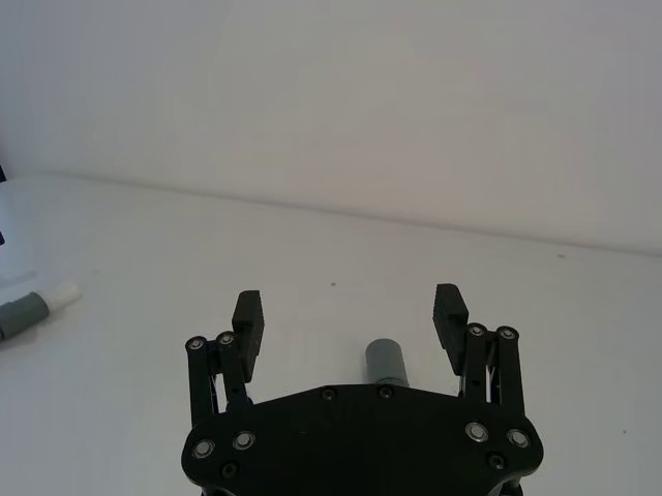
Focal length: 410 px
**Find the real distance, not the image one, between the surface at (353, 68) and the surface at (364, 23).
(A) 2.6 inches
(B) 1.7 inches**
B

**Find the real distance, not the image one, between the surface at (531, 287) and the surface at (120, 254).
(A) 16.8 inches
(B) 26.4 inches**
A

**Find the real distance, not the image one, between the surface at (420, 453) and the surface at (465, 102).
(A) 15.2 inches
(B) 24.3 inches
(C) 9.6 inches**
A

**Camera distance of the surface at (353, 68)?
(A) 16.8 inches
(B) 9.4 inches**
A

